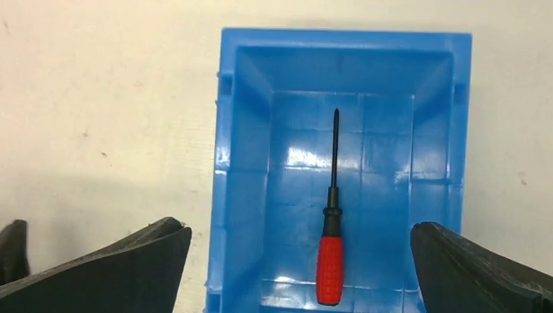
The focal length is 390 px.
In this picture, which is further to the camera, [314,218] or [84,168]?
[84,168]

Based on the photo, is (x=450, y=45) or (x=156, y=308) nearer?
(x=156, y=308)

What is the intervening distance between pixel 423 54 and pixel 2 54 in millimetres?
396

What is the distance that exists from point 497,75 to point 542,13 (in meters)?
0.064

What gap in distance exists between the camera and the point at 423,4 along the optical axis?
0.337m

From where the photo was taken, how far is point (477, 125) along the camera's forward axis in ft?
1.064

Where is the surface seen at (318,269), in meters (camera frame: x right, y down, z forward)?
(0.035, 0.093, 0.316)

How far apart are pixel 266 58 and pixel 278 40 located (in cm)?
2.4

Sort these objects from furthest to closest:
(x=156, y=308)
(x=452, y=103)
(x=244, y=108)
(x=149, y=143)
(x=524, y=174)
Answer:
(x=149, y=143) → (x=524, y=174) → (x=244, y=108) → (x=452, y=103) → (x=156, y=308)

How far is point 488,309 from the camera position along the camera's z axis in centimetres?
8.3

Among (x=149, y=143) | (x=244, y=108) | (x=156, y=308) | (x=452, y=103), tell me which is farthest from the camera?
(x=149, y=143)

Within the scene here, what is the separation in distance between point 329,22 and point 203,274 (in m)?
0.254

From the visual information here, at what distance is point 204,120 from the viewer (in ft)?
1.199

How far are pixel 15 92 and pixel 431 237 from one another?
41.8 cm

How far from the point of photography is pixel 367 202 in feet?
1.097

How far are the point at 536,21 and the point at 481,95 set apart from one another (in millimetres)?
78

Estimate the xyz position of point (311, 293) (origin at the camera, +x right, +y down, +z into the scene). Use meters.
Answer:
(0.032, 0.122, 0.339)

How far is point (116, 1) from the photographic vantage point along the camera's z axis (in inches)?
15.20

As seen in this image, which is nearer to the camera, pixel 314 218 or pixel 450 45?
pixel 450 45

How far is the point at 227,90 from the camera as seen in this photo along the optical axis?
0.247 m

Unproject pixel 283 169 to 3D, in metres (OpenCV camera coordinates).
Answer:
(0.007, 0.012, 0.349)

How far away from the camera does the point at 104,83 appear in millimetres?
384

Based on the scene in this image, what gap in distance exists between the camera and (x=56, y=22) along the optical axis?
39.5cm
